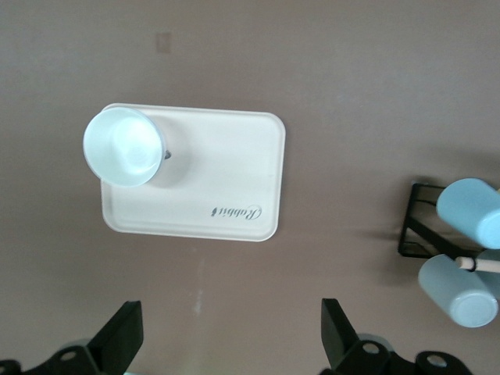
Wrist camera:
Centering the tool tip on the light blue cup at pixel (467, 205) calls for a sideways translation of 29.0 cm to the right.
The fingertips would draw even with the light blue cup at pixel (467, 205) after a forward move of 23.0 cm.
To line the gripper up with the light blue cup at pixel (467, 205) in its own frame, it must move 2.4 cm up.
